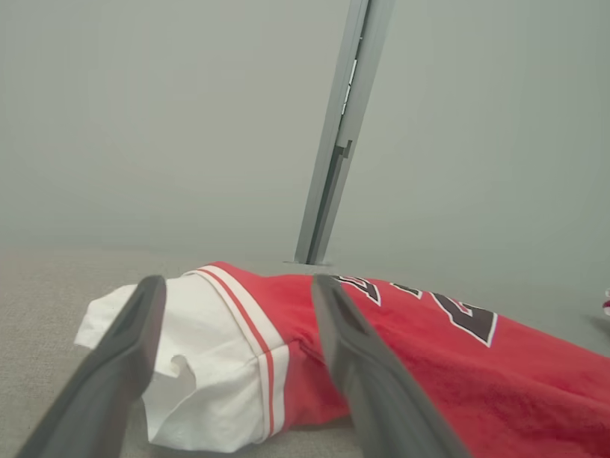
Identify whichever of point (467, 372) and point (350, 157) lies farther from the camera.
Point (350, 157)
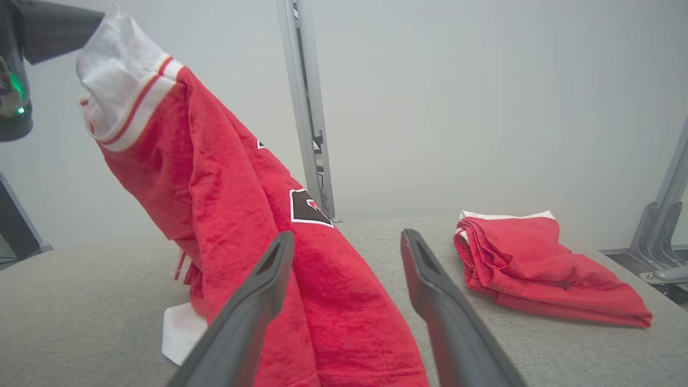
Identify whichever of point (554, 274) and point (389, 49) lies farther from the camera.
Point (389, 49)
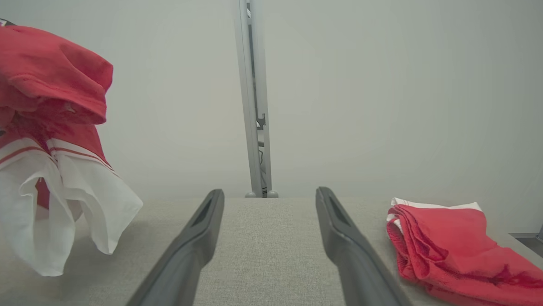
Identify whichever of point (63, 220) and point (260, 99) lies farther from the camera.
Point (260, 99)
